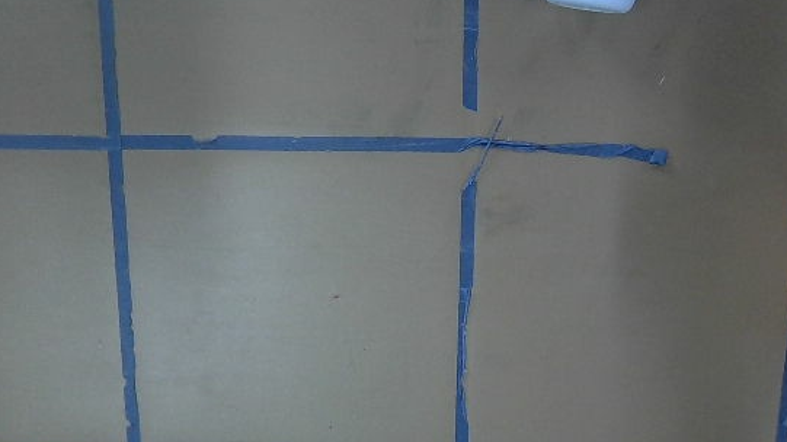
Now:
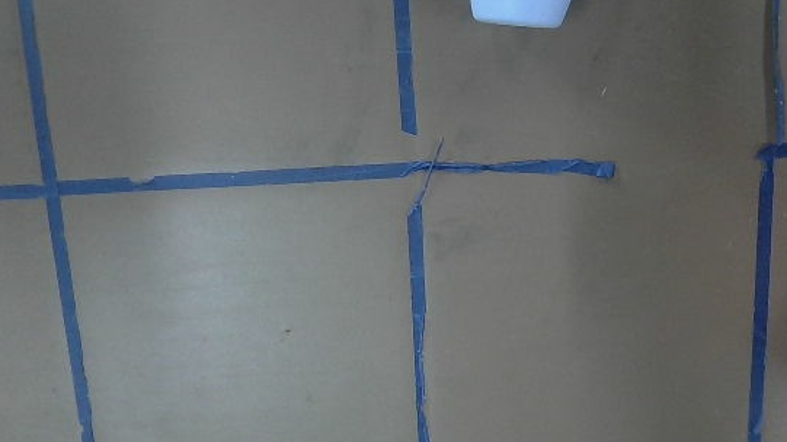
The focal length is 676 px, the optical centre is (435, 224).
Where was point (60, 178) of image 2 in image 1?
[124, 131]
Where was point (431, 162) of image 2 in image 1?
[489, 138]
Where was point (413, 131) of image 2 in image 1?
[474, 107]
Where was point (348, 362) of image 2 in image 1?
[392, 331]
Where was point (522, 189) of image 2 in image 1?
[576, 171]
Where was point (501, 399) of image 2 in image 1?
[539, 376]
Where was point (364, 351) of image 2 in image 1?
[409, 321]
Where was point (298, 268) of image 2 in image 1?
[351, 235]
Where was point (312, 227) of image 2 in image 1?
[367, 196]
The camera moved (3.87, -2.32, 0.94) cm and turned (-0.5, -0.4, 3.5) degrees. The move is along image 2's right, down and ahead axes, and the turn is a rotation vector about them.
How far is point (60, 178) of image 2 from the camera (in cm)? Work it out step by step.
Same point in image 1: (124, 131)
Lens distortion: small
Without the rotation = (124, 131) rotated by (0.5, 0.4, -3.5) degrees = (124, 144)
Parallax in x = 124 - 60 = 64 px
Pixels from centre = 124 - 435 = -311 px
Depth = (focal length * move right - pixels from centre * move ahead) / parallax = (676 * 3.87 - (-311) * 0.94) / 64 = (2616.12 - (-292.34)) / 64 = 2908.46 / 64 = 45.4 cm
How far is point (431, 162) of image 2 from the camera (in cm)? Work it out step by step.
Same point in image 1: (489, 138)
Lens distortion: small
Without the rotation = (489, 138) rotated by (0.5, 0.4, -3.5) degrees = (488, 129)
Parallax in x = 488 - 431 = 57 px
Pixels from centre = 488 - 435 = 53 px
Depth = (focal length * move right - pixels from centre * move ahead) / parallax = (676 * 3.87 - 53 * 0.94) / 57 = (2616.12 - 49.82) / 57 = 2566.3 / 57 = 45.0 cm
